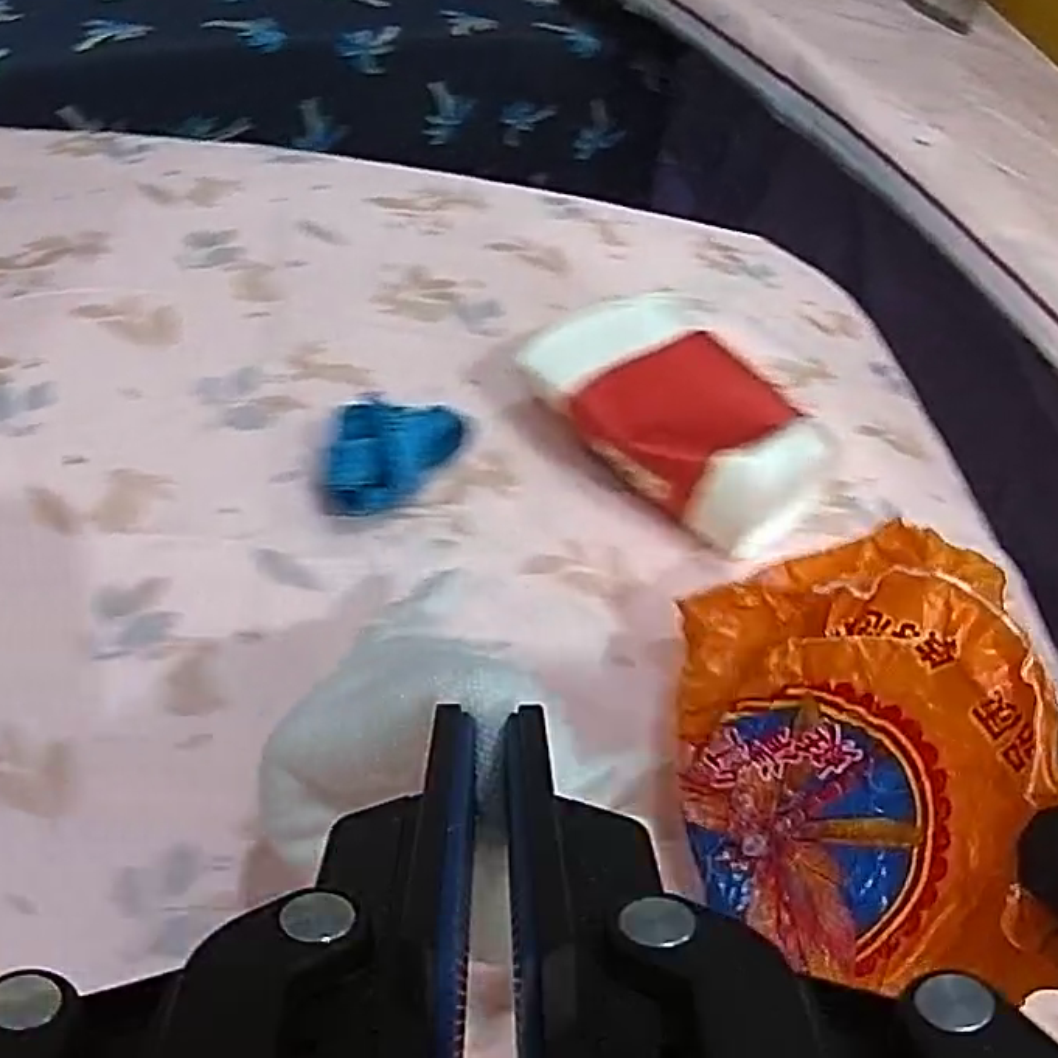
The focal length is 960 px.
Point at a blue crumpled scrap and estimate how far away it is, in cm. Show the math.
Position in the image: (387, 451)
Edge pixels: (388, 515), (397, 402)
Apparent size = sqrt((397 - 388)^2 + (515 - 402)^2) = 113 px
True size ≈ 3.2 cm
Distance from the camera = focal length * true size / apparent size = 960 * 3.2 / 113 = 27.2 cm
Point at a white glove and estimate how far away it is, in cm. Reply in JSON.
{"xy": [364, 718], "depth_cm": 13.6}
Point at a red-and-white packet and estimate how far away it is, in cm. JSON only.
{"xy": [690, 423], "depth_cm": 28.0}
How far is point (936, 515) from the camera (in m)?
0.34
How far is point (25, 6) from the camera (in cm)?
50.2
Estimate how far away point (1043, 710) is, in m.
0.17
